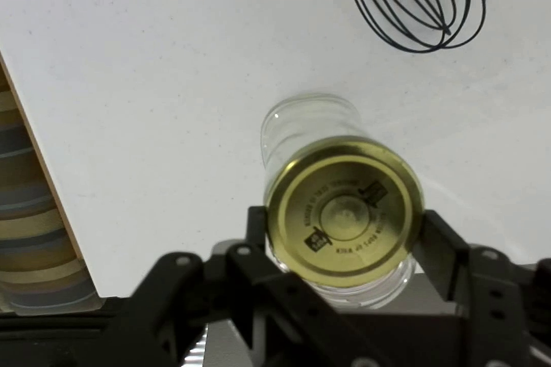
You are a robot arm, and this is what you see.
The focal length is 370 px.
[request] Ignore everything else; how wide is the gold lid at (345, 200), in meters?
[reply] about 0.063m
